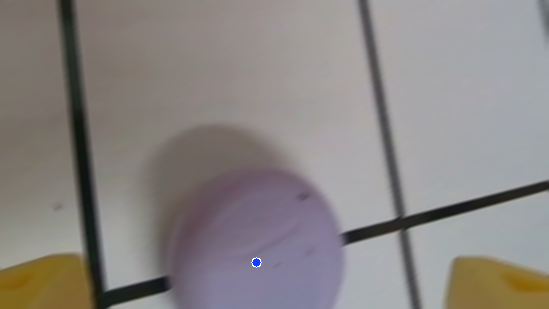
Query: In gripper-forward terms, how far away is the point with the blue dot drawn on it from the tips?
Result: Roughly 0.034 m ahead of the tips.
